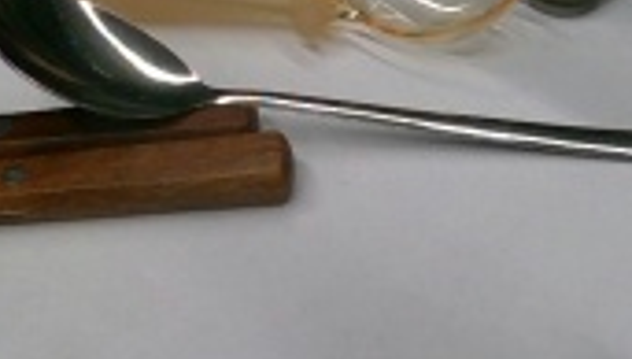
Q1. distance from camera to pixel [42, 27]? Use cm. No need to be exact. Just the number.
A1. 18

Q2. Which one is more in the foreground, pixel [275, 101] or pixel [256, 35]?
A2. pixel [275, 101]

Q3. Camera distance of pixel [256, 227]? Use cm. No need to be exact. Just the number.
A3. 17

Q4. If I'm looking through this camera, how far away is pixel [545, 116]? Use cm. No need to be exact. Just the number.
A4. 20

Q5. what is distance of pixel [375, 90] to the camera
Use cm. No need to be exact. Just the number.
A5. 21

